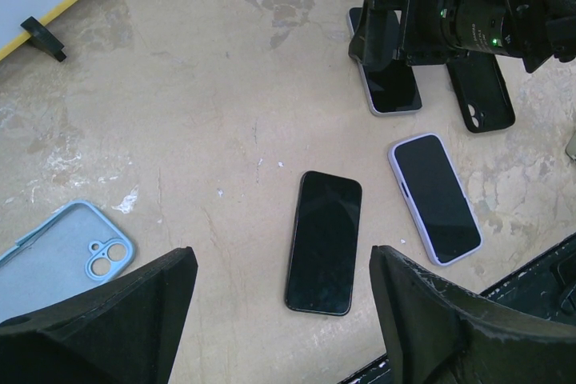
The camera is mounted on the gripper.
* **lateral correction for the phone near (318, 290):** right
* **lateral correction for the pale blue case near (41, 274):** left
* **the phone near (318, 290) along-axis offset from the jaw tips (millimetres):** 83
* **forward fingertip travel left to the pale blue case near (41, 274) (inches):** 2.6
